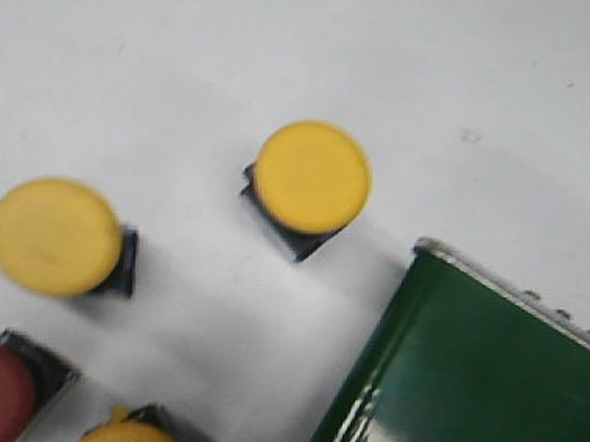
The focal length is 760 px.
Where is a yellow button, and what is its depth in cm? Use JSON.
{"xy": [312, 170], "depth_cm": 25.1}
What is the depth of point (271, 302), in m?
0.32
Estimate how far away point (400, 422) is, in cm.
25.8
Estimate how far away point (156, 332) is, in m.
0.31
